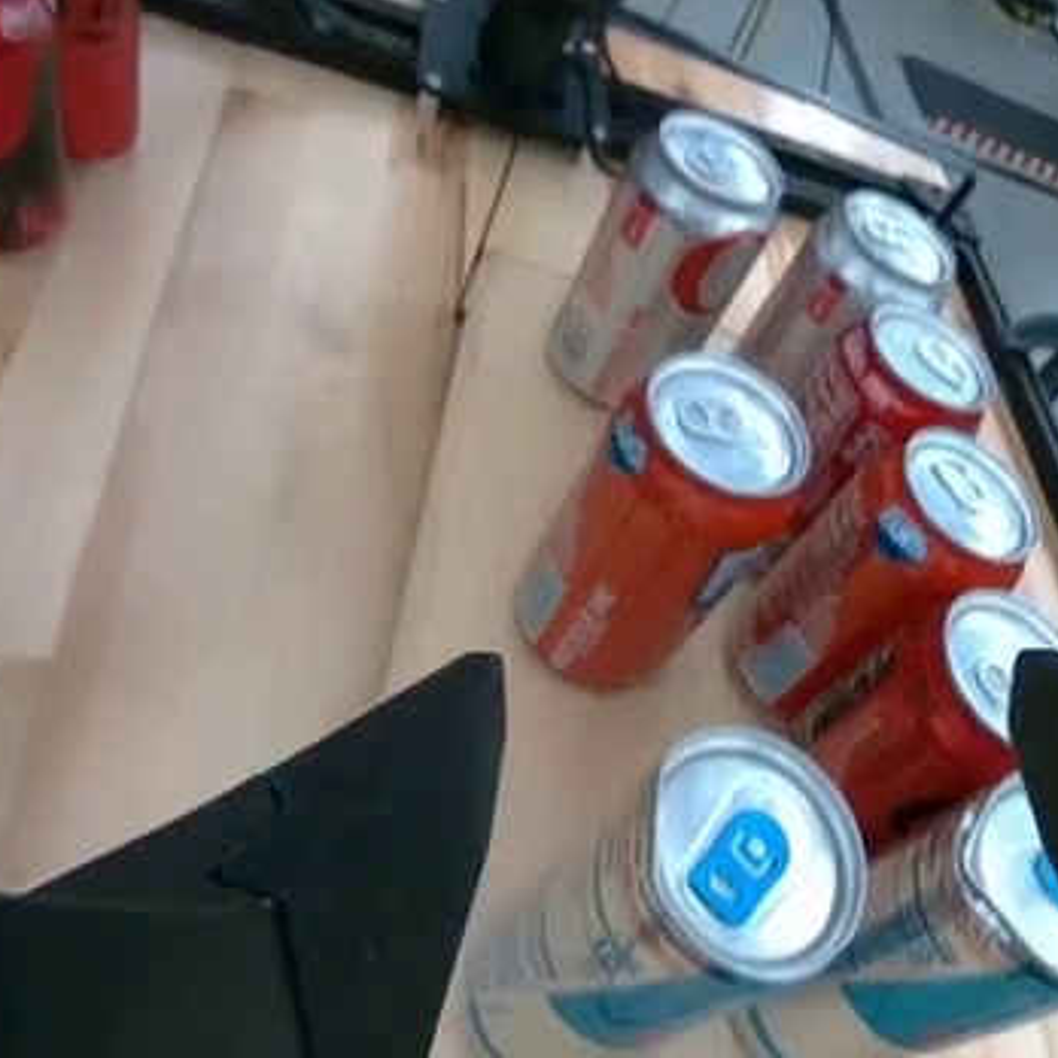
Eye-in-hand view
- Does the right side of the frame lie nearer to the blue-and-white can at (700,916) than the left side does?
- yes
- As a diptych made by cutting this image in two, which panel omits the blue-and-white can at (700,916), left or right?
- left
